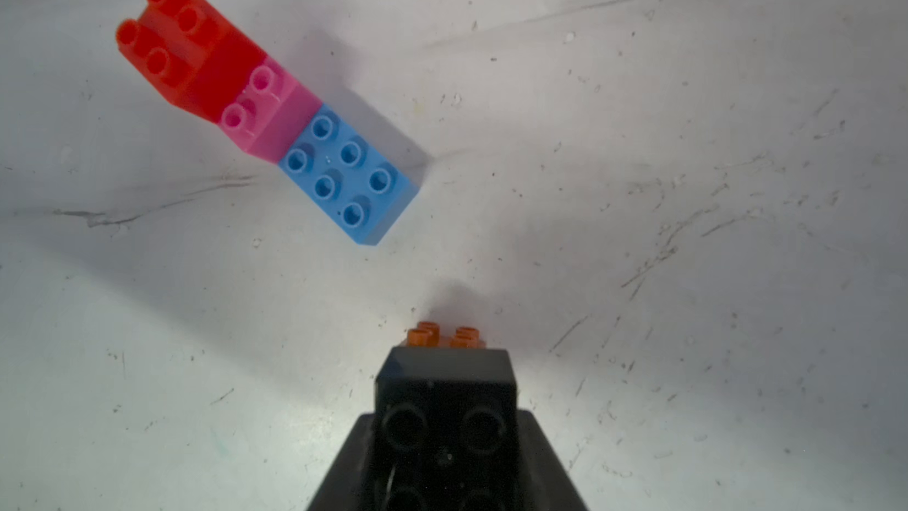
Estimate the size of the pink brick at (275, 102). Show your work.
True span ~ 3.1 cm
Opposite edges: (241, 148), (294, 78)
Span in the image = sqrt((294 - 241)**2 + (148 - 78)**2) = 88 px
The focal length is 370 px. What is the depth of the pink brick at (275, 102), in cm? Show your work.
Depth = focal length * true span / span in the image = 370 * 3.1 / 88 = 13.0 cm
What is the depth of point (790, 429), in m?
0.135
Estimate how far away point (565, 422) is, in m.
0.147
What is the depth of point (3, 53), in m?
0.210
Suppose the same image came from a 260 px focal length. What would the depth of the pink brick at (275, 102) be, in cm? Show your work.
Depth = focal length * true span / span in the image = 260 * 3.1 / 88 = 9.2 cm
